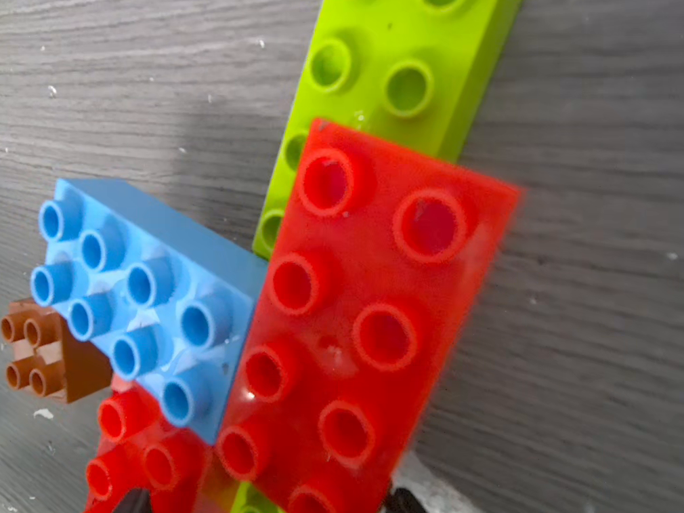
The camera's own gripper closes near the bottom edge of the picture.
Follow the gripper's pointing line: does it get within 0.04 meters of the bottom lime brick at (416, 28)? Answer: no
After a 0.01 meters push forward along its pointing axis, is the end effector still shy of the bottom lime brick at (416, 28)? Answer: yes
